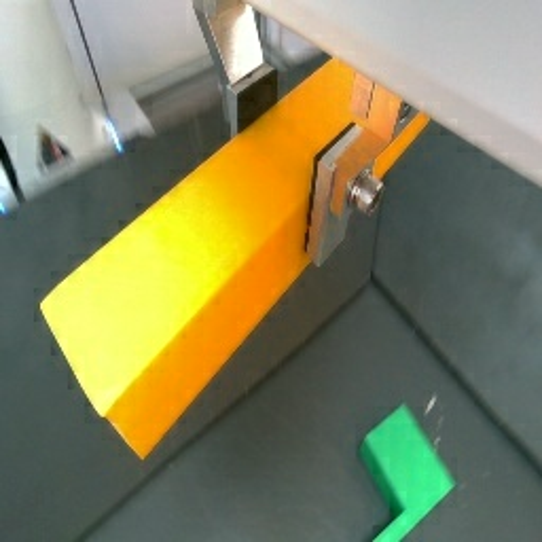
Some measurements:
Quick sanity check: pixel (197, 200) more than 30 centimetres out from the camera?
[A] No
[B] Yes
A
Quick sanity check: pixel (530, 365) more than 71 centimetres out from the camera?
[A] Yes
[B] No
B
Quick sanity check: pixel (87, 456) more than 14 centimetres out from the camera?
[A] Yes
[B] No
A
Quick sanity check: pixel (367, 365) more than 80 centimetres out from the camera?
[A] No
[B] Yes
A
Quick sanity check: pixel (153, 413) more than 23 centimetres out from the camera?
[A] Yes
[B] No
B
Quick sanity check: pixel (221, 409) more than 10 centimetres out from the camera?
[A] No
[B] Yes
B
